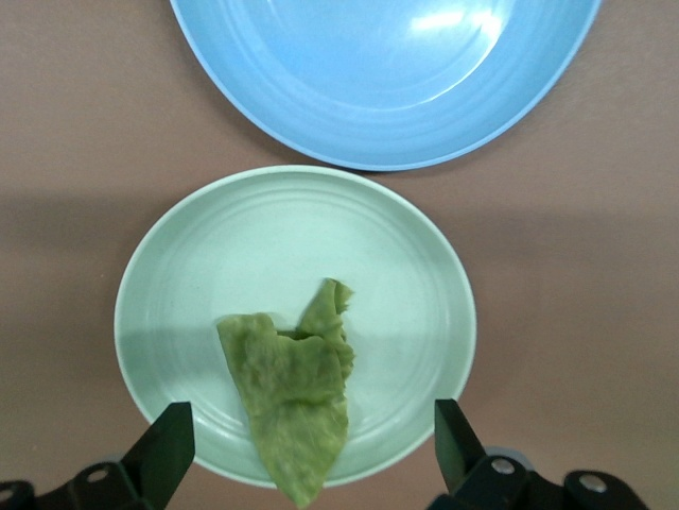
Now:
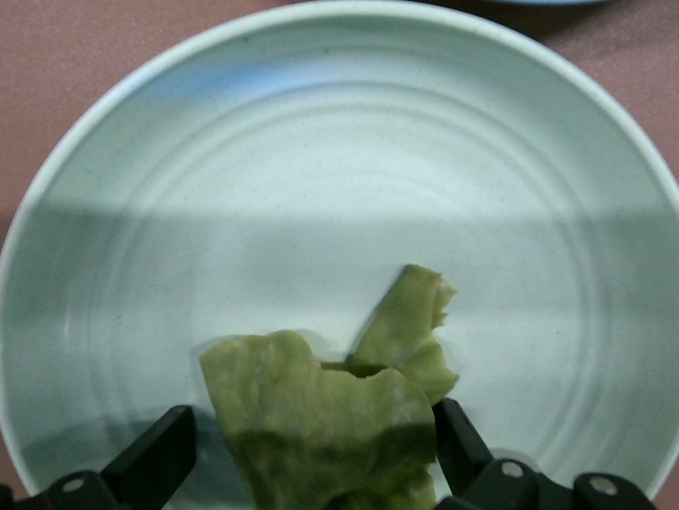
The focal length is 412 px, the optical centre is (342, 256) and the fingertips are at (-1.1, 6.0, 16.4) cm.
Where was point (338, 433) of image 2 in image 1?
[286, 368]
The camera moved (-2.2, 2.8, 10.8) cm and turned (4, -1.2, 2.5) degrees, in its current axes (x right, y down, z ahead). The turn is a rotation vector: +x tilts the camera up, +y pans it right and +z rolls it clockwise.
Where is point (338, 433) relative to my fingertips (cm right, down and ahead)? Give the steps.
In image 1: (286, 368)
Lens distortion: small
Corrected for the turn = (286, 368) rotated by (-4, 1.2, -2.5) degrees = (299, 401)
Disparity in x = 299 − 338 = -39 px
Pixels from centre = 299 − 342 = -43 px
Depth = (focal length × move right − pixels from centre × move ahead) ÷ disparity = (412 × (-2.2) − (-43) × 10.8) ÷ (-39) = (-906.4 − (-464.4)) ÷ (-39) = -442 ÷ (-39) = 11.3 cm
Right of the camera = (x − centre x) × depth ÷ focal length = (338 − 342) × 11.3 ÷ 412 = -0.1 cm
Down from the camera = (y − centre y) × depth ÷ focal length = (433 − 256) × 11.3 ÷ 412 = 4.9 cm
From the fingertips = (right, down, depth) − fingertips = (-0.1, 4.9, 11.3) − (-1.1, 6.0, 16.4) = (1.0, -1.1, -5.1) cm
Is that point where the fingertips would close? maybe
